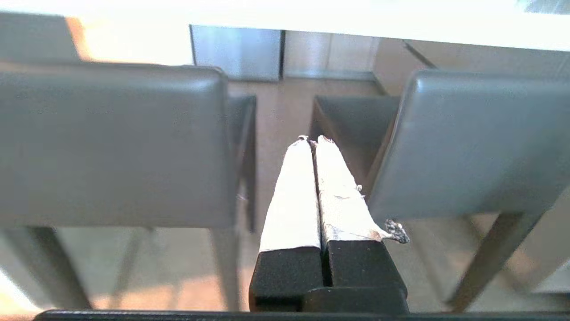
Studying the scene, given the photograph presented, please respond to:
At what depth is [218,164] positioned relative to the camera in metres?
0.374

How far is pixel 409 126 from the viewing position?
0.387 m

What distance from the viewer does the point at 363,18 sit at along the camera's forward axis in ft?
1.231

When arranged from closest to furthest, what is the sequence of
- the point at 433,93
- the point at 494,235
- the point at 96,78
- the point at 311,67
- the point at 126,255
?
the point at 96,78, the point at 433,93, the point at 494,235, the point at 126,255, the point at 311,67

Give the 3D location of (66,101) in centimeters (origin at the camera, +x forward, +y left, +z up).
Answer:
(30.2, 23.4, 6.6)

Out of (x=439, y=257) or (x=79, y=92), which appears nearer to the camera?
(x=79, y=92)

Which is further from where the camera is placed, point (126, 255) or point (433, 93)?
point (126, 255)

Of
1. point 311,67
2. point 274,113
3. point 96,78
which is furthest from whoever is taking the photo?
point 311,67

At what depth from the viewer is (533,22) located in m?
0.387

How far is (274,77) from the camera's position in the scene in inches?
85.13

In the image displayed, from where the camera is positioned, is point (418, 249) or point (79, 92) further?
point (418, 249)

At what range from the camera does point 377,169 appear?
1.494 feet

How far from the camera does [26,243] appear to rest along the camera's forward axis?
475 mm

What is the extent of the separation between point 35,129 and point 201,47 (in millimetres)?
1915

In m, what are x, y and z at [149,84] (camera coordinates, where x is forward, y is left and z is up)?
(0.296, 0.142, 0.083)

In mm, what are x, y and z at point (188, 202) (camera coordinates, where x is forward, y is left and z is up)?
(421, 144, -56)

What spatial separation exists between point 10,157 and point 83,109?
13.5 cm

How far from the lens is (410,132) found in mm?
393

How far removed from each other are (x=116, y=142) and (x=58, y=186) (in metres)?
0.128

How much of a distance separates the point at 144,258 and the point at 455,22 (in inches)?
43.06

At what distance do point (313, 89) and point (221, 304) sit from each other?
1.619 m

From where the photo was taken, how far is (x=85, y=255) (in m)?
1.001

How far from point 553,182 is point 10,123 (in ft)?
2.620
